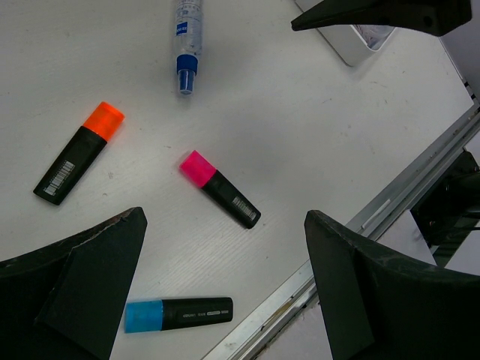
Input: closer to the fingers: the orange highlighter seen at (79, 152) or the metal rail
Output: the orange highlighter
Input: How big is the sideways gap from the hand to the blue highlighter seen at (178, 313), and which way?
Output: left 0.047m
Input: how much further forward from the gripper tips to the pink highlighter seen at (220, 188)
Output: 0.113m
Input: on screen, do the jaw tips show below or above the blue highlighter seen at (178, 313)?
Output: above
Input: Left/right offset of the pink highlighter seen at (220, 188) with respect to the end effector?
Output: left 0.011m
